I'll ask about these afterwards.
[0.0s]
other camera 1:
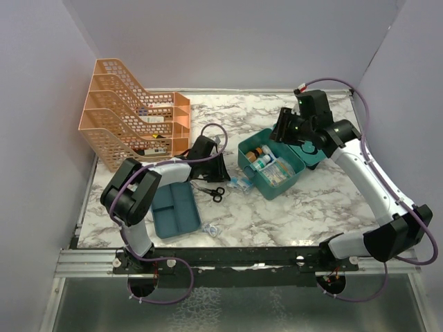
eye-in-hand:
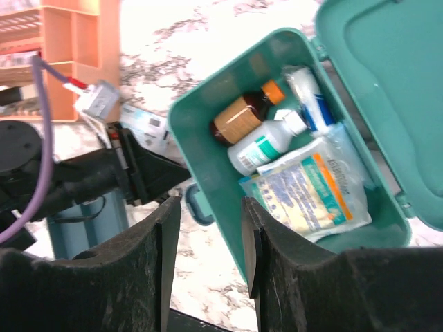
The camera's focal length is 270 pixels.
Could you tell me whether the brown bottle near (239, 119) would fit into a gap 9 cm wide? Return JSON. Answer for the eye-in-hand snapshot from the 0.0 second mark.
{"estimate": true}
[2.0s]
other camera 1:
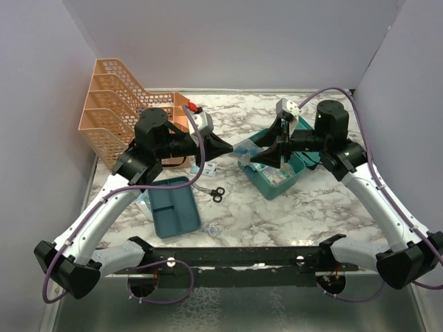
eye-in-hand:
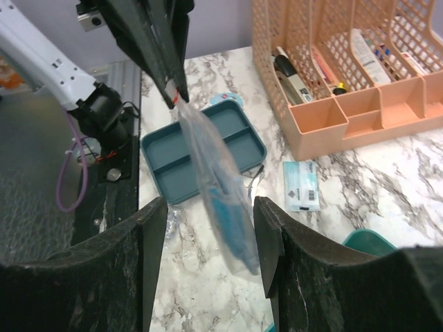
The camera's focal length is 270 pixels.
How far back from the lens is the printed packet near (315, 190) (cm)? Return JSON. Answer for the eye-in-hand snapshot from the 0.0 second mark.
{"estimate_cm": 29.4}
